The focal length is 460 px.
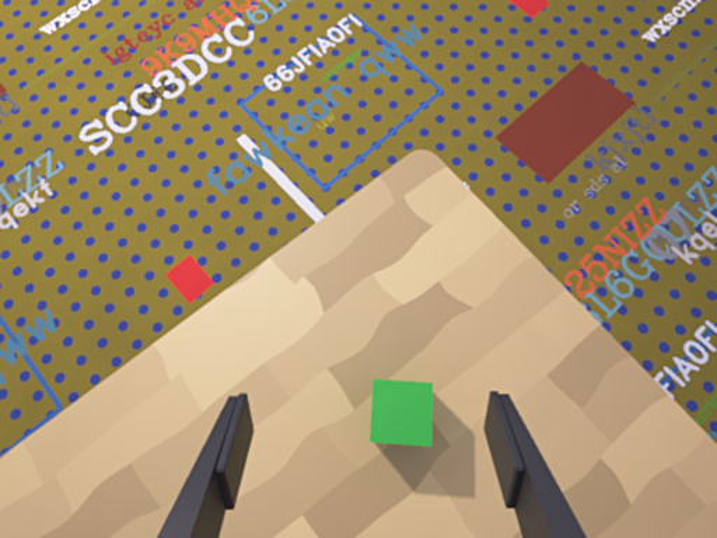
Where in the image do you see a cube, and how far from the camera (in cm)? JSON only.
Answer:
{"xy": [401, 412], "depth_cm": 23.5}

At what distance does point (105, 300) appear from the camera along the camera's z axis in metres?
0.289

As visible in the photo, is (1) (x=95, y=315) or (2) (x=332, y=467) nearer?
(2) (x=332, y=467)

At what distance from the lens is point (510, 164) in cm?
30.8

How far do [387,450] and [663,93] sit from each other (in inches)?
11.99

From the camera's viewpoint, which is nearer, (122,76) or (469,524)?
(469,524)

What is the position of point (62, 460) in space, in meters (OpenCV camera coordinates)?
(-0.170, 0.109, 0.263)

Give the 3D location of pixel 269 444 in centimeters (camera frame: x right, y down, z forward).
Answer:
(-5.1, 10.0, 26.2)

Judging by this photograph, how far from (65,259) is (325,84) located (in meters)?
0.212

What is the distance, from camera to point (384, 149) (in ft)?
1.030

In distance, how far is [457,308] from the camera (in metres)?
0.281

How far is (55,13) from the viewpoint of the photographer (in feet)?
1.168

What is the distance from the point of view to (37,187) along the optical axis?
31.3cm

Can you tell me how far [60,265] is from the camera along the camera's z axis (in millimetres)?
297

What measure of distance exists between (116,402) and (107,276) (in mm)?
80

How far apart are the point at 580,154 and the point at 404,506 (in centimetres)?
24.8

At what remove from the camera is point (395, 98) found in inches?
12.80

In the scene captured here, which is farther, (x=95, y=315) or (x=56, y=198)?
(x=56, y=198)
